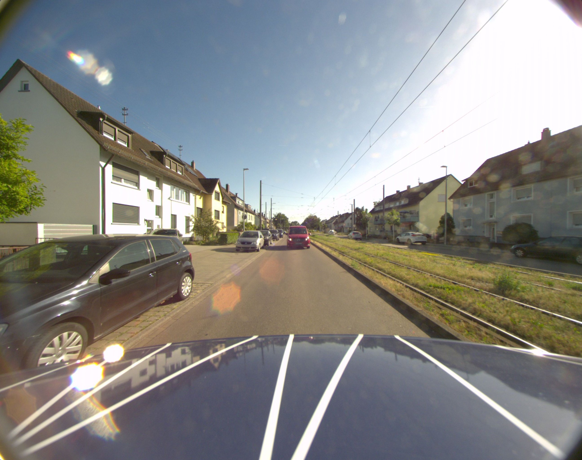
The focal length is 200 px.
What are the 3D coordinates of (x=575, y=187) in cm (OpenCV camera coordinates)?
(2329, -368, 1682)

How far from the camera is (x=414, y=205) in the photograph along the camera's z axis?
1527 inches

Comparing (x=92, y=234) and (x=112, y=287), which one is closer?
(x=112, y=287)

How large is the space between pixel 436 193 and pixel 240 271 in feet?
135

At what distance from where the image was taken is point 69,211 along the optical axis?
12.5 meters

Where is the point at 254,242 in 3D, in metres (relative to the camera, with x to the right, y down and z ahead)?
(-2.54, 0.70, 13.93)

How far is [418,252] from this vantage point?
14115mm

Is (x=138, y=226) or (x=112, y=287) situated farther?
(x=138, y=226)

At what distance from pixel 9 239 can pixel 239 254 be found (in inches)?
415

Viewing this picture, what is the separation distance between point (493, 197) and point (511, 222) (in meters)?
3.84

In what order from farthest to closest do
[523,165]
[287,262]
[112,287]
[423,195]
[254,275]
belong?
[423,195]
[523,165]
[287,262]
[254,275]
[112,287]

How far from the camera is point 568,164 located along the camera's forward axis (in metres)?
17.5

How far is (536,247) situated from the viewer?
440 inches

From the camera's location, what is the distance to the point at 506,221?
2188 cm

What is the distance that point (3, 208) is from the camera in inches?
201

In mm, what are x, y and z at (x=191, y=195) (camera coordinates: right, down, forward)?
(-11656, -4206, 23698)

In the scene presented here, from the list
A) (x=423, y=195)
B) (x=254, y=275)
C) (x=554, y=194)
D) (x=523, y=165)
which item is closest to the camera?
(x=254, y=275)

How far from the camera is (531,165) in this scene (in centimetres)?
2039

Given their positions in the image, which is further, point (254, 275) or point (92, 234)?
point (92, 234)

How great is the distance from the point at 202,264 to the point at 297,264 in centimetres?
437

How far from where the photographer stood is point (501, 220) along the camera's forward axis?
22464mm

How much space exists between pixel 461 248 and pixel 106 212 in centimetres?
2783

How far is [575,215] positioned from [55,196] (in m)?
38.0
